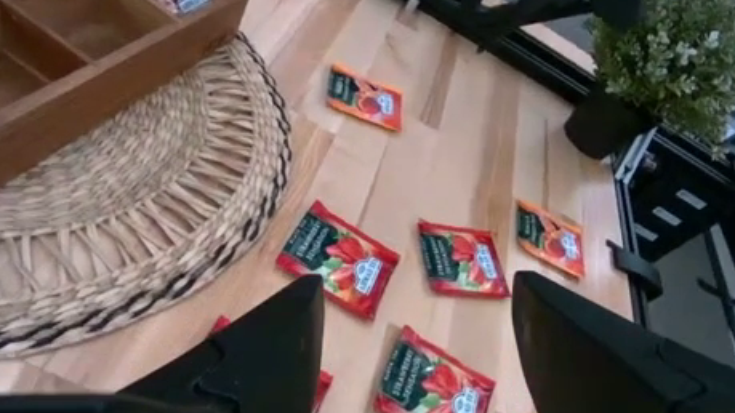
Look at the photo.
| gripper advance to level with the brown wooden tray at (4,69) (cm) | 22.8 |
| fingertips to the strawberry sachet at (433,394) along approach axis (cm) | 17.4 |
| the brown wooden tray height off gripper centerline, wrist view (cm) | 2.8 up |
| the brown wooden tray L-R distance from jaws (cm) | 23.8 to the left |
